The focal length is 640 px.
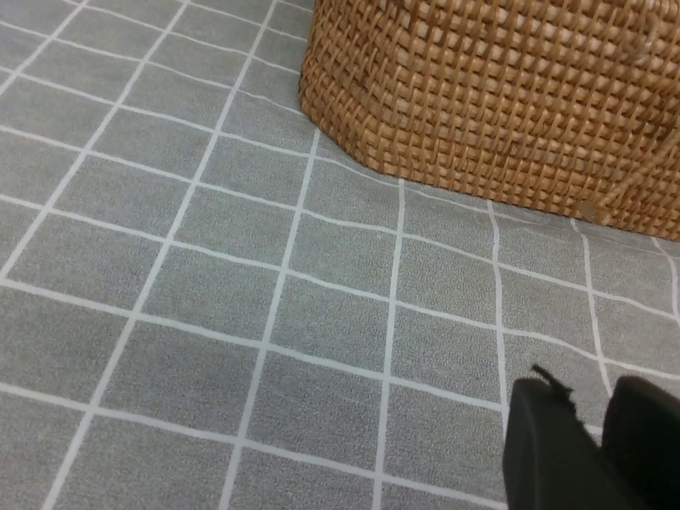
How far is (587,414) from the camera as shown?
0.261 m

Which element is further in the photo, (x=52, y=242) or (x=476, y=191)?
(x=476, y=191)

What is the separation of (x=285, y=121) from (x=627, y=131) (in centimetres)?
17.1

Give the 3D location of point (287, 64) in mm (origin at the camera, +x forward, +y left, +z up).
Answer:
(381, 31, 113)

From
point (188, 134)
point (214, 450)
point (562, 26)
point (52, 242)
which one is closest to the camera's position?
point (214, 450)

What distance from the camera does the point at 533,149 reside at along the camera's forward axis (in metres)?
0.319

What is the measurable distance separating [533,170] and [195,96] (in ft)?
0.585

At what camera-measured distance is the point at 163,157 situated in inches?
11.70

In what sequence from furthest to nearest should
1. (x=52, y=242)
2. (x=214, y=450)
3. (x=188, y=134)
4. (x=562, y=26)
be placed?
(x=188, y=134) > (x=562, y=26) > (x=52, y=242) > (x=214, y=450)

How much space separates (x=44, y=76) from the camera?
31.4cm

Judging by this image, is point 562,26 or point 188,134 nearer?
point 562,26

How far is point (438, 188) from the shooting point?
1.105 feet

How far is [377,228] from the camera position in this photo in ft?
0.995

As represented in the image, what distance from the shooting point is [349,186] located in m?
0.319

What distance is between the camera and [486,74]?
29.3cm

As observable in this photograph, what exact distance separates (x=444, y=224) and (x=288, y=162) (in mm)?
83

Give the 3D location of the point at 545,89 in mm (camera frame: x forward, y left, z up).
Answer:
(297, -94, 76)

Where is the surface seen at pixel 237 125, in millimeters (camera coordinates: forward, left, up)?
(328, 52, 67)

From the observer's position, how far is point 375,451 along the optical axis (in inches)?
8.82

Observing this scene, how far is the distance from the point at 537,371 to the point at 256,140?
17.4 centimetres

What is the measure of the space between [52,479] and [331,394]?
9.5 centimetres

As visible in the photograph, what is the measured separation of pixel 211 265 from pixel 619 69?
19.9cm

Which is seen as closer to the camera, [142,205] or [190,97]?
[142,205]
